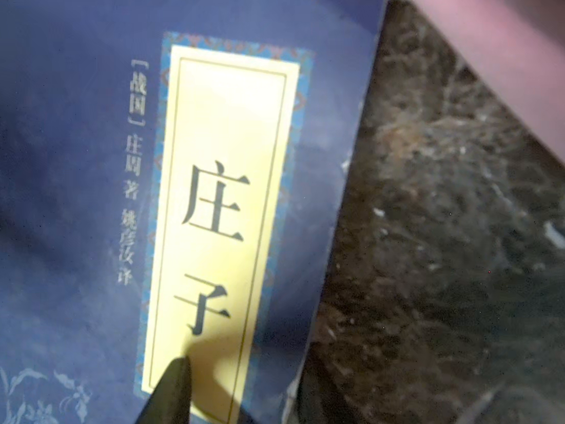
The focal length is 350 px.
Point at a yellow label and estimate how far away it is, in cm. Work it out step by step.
Position in the image: (221, 125)
Opposite edges: (188, 355), (236, 54)
Apparent size = √((236 − 188)² + (355 − 54)²) = 305 px
Physical size ≈ 7.3 cm
Distance from the camera = focal length × physical size / apparent size = 350 × 7.3 / 305 = 8.4 cm
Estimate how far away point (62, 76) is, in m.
0.092
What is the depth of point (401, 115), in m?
0.079
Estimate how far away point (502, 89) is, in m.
0.067
